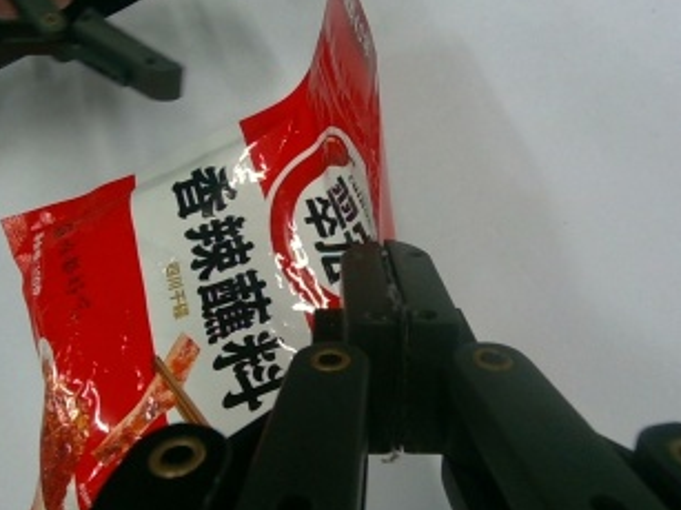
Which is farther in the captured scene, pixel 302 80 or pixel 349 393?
pixel 302 80

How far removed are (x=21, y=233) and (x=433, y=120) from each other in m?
0.203

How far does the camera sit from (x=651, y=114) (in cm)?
18.2

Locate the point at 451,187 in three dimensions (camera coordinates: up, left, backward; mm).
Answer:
(27, -45, -193)

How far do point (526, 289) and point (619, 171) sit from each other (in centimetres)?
5.8

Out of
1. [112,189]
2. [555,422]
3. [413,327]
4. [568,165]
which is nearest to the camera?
[555,422]

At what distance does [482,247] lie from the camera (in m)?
0.180

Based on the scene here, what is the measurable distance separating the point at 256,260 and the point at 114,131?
131 millimetres

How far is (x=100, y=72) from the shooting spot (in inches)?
7.33

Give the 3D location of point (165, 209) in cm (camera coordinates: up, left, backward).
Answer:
(2.0, 7.8, -21.5)

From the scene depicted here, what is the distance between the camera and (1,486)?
196mm

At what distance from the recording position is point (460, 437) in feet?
0.235

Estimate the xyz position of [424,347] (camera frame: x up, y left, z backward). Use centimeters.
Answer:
(-1.5, -1.4, -8.1)

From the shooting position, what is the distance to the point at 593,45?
20.2 centimetres

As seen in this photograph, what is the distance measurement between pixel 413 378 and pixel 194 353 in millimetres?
122

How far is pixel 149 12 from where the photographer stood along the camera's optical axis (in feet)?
0.978

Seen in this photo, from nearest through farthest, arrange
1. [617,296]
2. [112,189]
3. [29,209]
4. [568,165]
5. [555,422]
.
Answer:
[555,422] → [617,296] → [568,165] → [112,189] → [29,209]

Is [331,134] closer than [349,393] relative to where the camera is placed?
No

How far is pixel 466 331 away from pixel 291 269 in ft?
0.373

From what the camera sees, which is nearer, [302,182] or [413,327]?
[413,327]

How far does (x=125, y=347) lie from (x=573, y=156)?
7.40 inches

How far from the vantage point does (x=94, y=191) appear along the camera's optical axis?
0.241 meters

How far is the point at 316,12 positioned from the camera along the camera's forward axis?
25.8 cm
